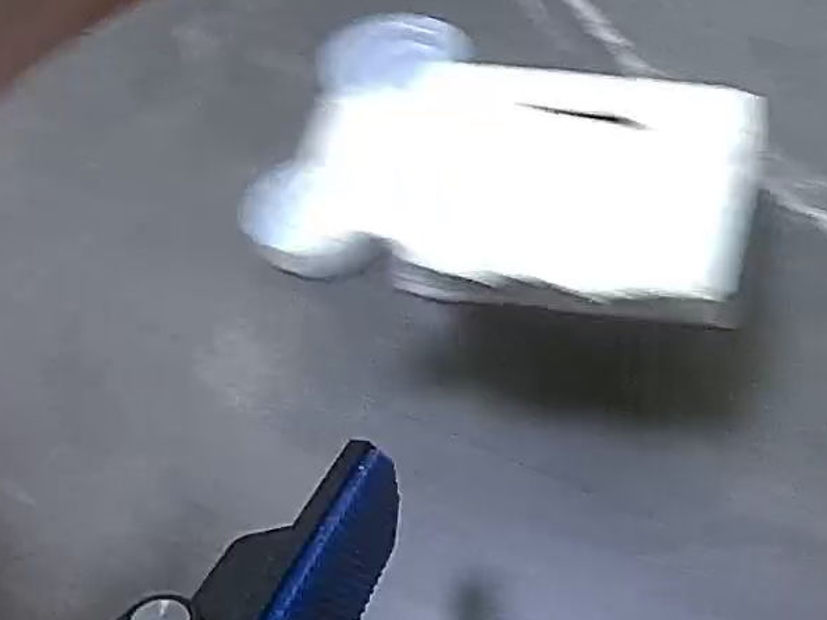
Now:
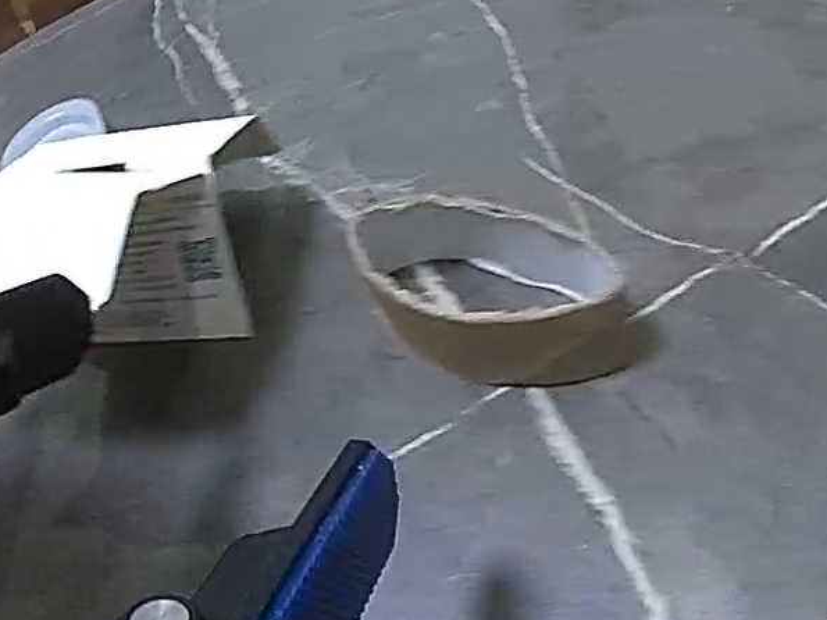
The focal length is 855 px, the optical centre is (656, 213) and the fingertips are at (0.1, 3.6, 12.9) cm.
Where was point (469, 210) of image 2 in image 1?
out of view
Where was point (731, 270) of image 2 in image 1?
out of view
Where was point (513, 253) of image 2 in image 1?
out of view
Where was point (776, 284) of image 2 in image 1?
out of view
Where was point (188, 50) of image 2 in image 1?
out of view
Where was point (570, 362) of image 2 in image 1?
out of view
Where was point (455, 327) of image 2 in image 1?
out of view
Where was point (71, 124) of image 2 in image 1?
[417, 44]
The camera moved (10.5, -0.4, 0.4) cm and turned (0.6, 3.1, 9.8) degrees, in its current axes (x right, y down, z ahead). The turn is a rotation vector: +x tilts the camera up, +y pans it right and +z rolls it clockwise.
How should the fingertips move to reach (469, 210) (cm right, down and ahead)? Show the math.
In image 1: out of view, so can't triangulate
Estimated depth: about 18.2 cm
Right of the camera = (x - centre x) * depth / focal length = (469 - 656) * 18.2 / 855 = -4.0 cm
Down from the camera = (y - centre y) * depth / focal length = (210 - 213) * 18.2 / 855 = -0.1 cm
Offset = (right, down, depth) - fingertips = (-4.0, -0.1, 18.2) - (0.1, 3.6, 12.9) = (-4.1, -3.7, 5.3) cm
Would the fingertips close on that exact spot? no
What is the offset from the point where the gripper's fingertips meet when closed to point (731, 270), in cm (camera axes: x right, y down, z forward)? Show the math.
In image 1: out of view, so can't triangulate
Estimated depth: about 19.0 cm
Right of the camera = (x - centre x) * depth / focal length = (731 - 656) * 19.0 / 855 = 1.7 cm
Down from the camera = (y - centre y) * depth / focal length = (270 - 213) * 19.0 / 855 = 1.3 cm
Offset = (right, down, depth) - fingertips = (1.7, 1.3, 19.0) - (0.1, 3.6, 12.9) = (1.6, -2.3, 6.1) cm
Would the fingertips close on that exact spot? no
